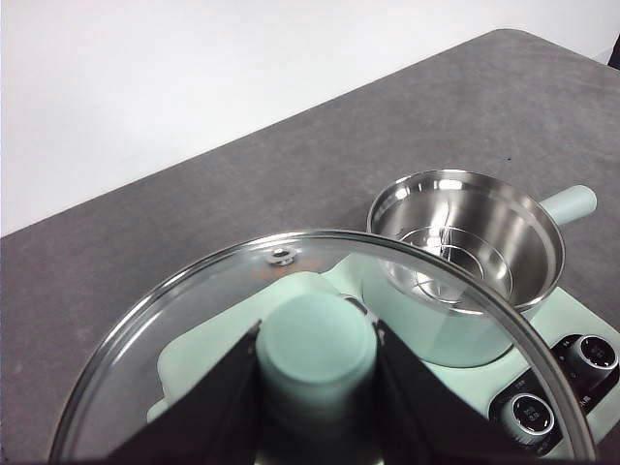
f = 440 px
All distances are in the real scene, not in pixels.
spatial distance the spot at pixel (x=171, y=429) to the spot at pixel (x=303, y=20): 66.1cm
spatial distance the spot at pixel (x=182, y=301) to the spot at pixel (x=506, y=425): 28.7cm
spatial distance the spot at pixel (x=118, y=189) to the spot at pixel (x=278, y=247): 51.8cm
